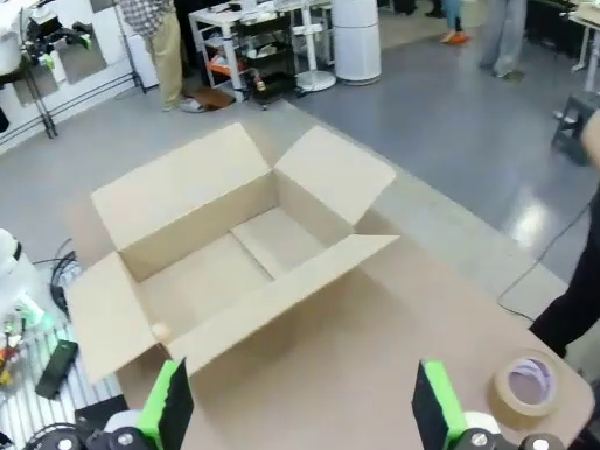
what is distance of the tape at pixel [524, 389] to the camera
Spell it out.

Twenty-one inches

what is distance of the carton at pixel [215, 254] to the camera
Spell it out.

Thirty-two inches

what is distance of point [467, 306] to the camera
Spell it out.

Twenty-six inches

what is distance of point [584, 410] to the camera
Spell it out.

Nineteen inches

what is distance of point [579, 307] to the camera
Spell it out.

Forty inches

what is distance of point [416, 115] to the camera
Spell it out.

One hundred fourteen inches

